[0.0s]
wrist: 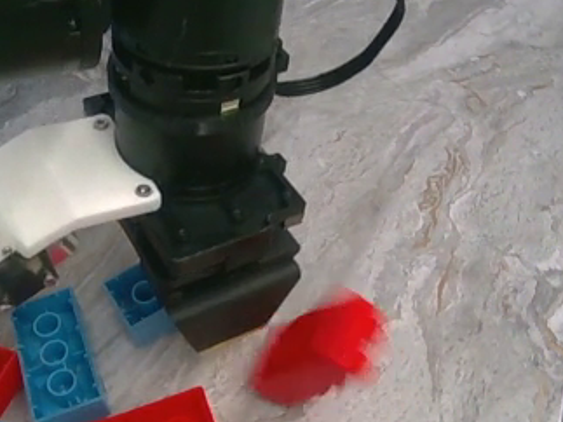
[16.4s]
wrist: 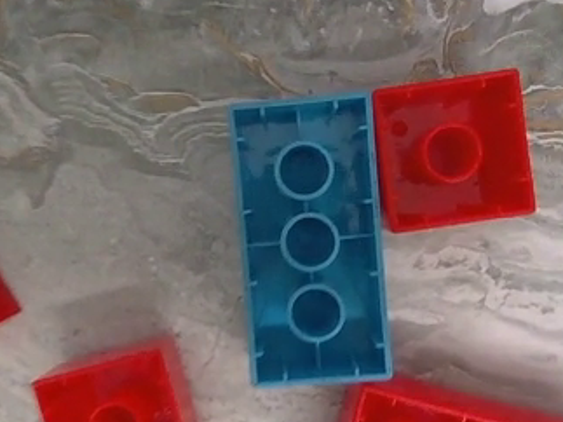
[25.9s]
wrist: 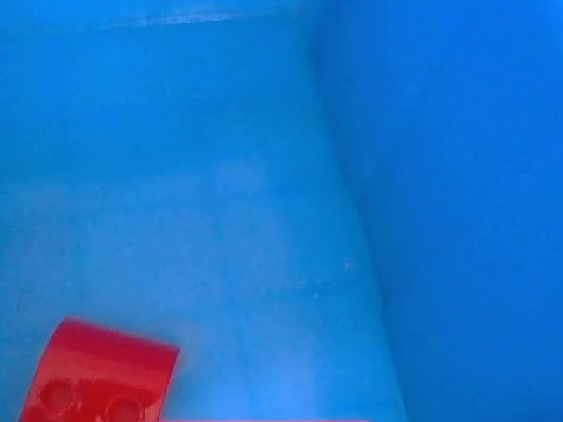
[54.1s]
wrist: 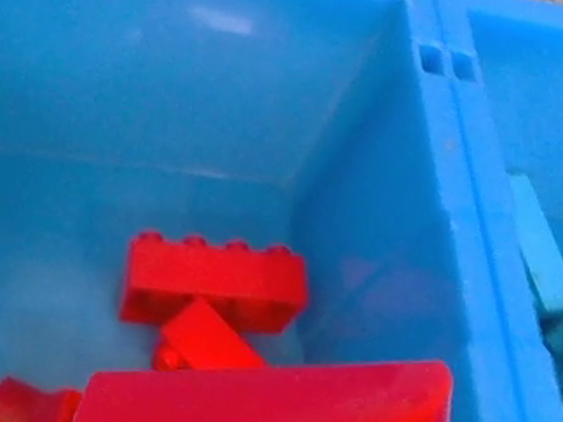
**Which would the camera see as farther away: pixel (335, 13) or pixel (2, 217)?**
Out of pixel (335, 13) and pixel (2, 217), the one further from the camera is pixel (2, 217).

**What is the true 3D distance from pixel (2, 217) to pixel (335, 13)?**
In the real scene, pixel (2, 217) and pixel (335, 13) are separated by 14.4 cm, point to point.

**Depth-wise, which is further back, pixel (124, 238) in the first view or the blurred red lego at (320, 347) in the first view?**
Seen from the camera, of pixel (124, 238) in the first view and the blurred red lego at (320, 347) in the first view the further one is pixel (124, 238) in the first view.

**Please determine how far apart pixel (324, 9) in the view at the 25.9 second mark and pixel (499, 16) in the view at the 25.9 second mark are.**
The estimated distance from pixel (499, 16) in the view at the 25.9 second mark to pixel (324, 9) in the view at the 25.9 second mark is 9.6 cm.

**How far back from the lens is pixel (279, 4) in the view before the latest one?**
The picture puts pixel (279, 4) in the view before the latest one at a depth of 23.3 cm.

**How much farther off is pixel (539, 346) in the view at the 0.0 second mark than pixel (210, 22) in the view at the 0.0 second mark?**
Relative to the camera, pixel (539, 346) in the view at the 0.0 second mark is deeper than pixel (210, 22) in the view at the 0.0 second mark by 12.3 cm.

